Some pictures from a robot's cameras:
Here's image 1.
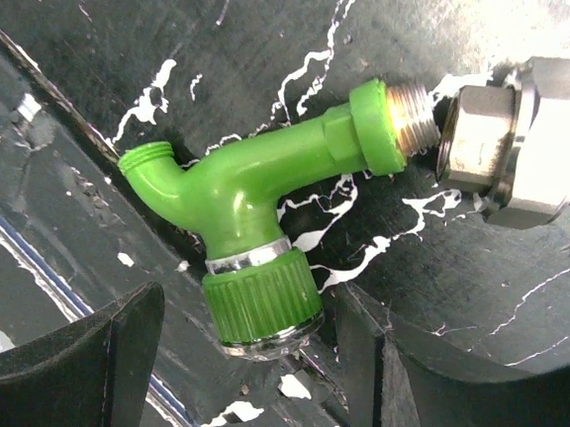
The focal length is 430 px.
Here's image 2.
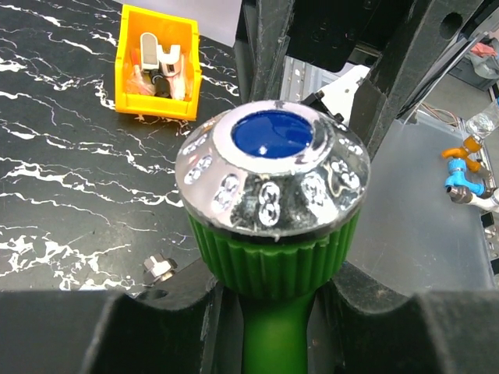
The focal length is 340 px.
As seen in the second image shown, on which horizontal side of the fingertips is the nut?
left
